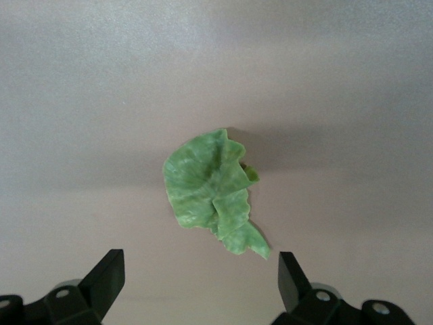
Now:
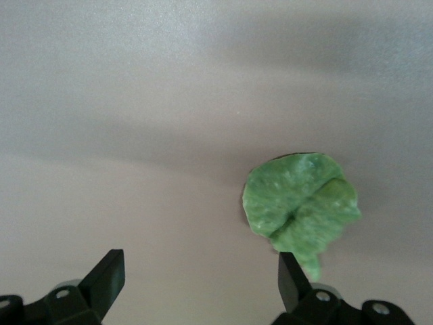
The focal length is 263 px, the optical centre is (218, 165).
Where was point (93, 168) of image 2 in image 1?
[15, 190]
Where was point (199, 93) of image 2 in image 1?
[80, 94]
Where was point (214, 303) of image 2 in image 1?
[180, 303]
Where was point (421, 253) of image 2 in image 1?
[370, 218]
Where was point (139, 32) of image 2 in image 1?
out of view
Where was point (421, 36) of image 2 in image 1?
out of view
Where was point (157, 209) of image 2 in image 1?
[89, 218]
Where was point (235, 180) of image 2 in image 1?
[149, 175]
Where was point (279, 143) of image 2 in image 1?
[176, 128]
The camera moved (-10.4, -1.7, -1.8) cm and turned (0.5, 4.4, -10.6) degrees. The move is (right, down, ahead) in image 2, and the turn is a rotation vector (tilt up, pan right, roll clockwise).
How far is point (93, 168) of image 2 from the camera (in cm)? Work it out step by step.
Match in image 1: (15, 190)
Lens distortion: small
Corrected for the turn = (15, 190) rotated by (-0.5, -4.4, 10.6) degrees = (-21, 152)
Disparity in x = -21 - 93 = -114 px
Pixels from centre = -21 - 218 = -239 px
Depth = (focal length · move right - pixels from centre · move ahead) / disparity = (263 · (-10.4) - (-239) · (-1.8)) / (-114) = (-2735.2 - 430.2) / (-114) = -3165.4 / (-114) = 27.8 cm
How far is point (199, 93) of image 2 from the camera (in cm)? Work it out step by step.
Match in image 1: (80, 94)
Lens distortion: small
Corrected for the turn = (80, 94) rotated by (-0.5, -4.4, 10.6) degrees = (70, 66)
Disparity in x = 70 - 199 = -129 px
Pixels from centre = 70 - 218 = -148 px
Depth = (focal length · move right - pixels from centre · move ahead) / disparity = (263 · (-10.4) - (-148) · (-1.8)) / (-129) = (-2735.2 - 266.4) / (-129) = -3001.6 / (-129) = 23.3 cm
